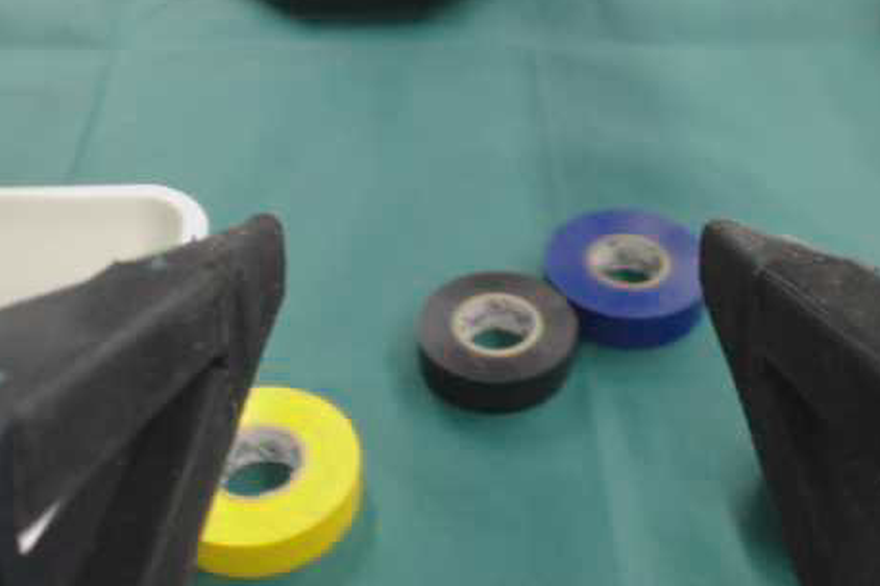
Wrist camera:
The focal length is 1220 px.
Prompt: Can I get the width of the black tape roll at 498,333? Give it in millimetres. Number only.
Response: 64

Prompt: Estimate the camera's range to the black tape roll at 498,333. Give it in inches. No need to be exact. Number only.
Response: 21

